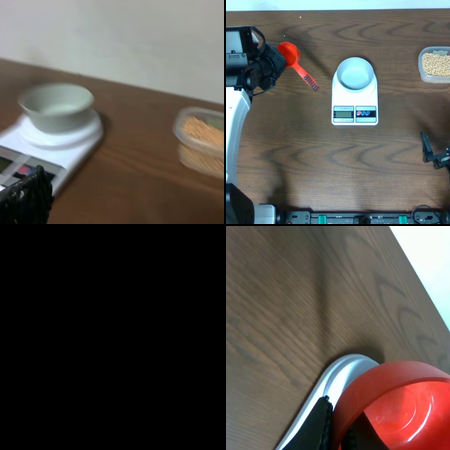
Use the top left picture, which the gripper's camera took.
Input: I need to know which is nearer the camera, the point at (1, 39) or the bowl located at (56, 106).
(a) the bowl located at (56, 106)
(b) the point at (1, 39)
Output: a
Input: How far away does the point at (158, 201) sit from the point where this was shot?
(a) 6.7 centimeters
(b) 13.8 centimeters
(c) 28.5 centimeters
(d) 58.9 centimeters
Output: c
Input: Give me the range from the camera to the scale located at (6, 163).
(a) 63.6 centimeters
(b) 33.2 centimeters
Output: b
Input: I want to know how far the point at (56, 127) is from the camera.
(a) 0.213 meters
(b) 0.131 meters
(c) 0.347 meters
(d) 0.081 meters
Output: c
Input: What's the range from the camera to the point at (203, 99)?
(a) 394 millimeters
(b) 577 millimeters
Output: b
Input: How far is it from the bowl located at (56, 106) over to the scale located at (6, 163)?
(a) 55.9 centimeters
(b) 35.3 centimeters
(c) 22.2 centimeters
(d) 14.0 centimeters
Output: d
